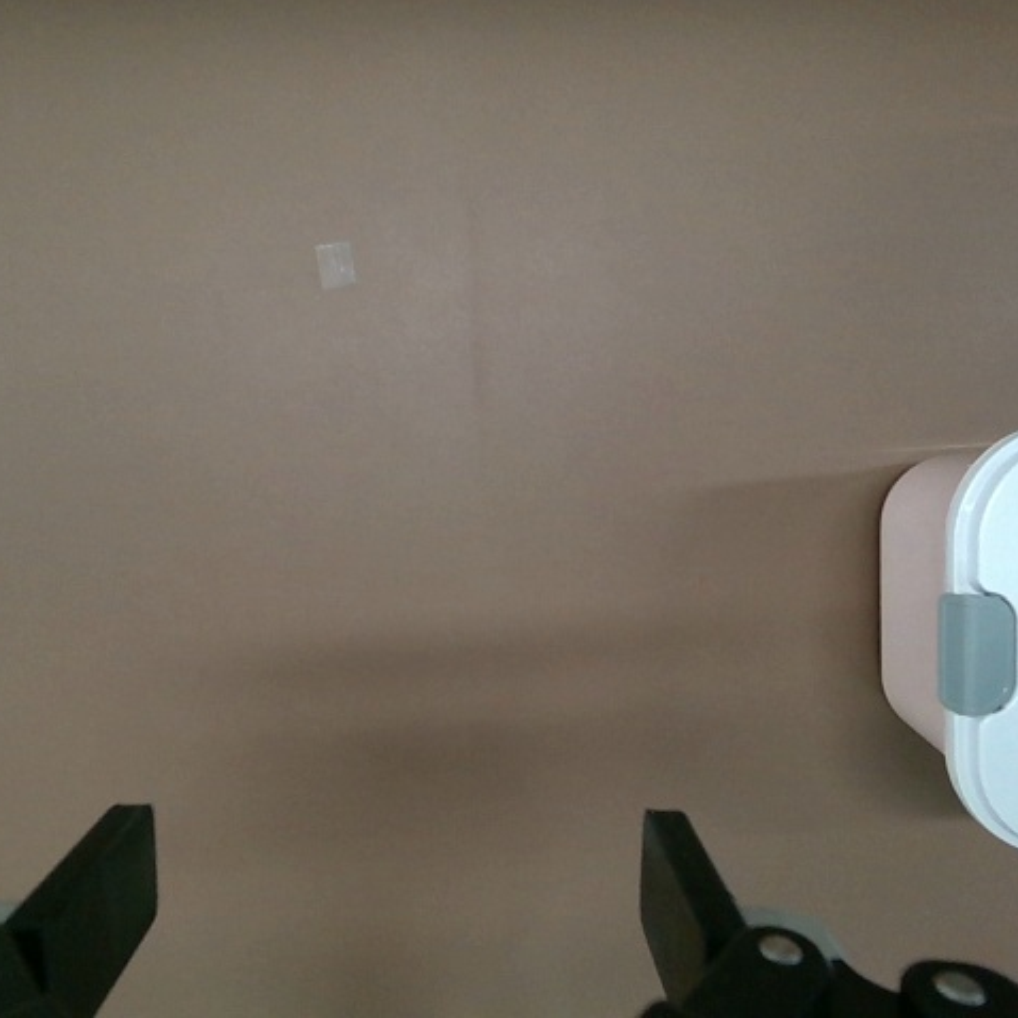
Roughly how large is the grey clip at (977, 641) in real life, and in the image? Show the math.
True size ≈ 6.4 cm
Endpoints: (977, 595), (977, 714)
Apparent size = 714 − 595 = 119 px
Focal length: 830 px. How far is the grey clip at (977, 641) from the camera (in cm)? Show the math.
Distance from the camera = focal length × true size / apparent size = 830 × 6.4 / 119 = 44.6 cm
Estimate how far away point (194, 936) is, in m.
0.61
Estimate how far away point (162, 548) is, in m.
0.59
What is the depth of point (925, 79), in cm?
54.6
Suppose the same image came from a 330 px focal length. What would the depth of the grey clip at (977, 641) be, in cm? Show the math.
Distance from the camera = focal length × true size / apparent size = 330 × 6.4 / 119 = 17.7 cm
